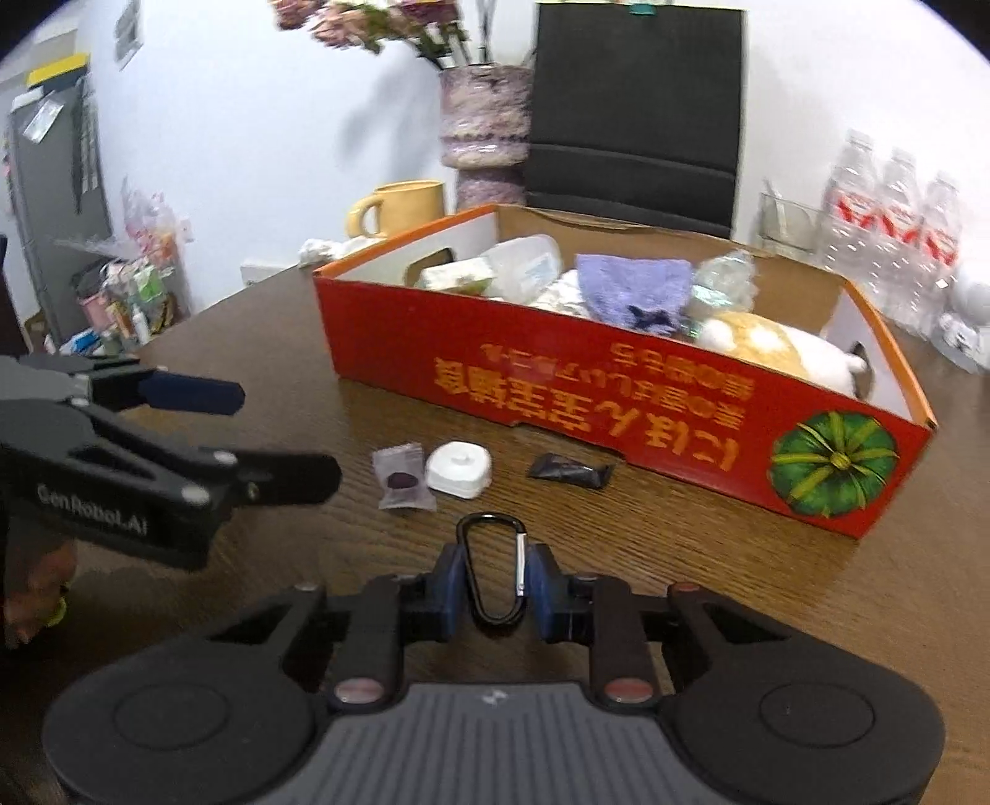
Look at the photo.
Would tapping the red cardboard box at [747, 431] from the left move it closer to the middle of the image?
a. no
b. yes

a

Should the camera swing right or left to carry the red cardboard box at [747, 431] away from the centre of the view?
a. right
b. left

b

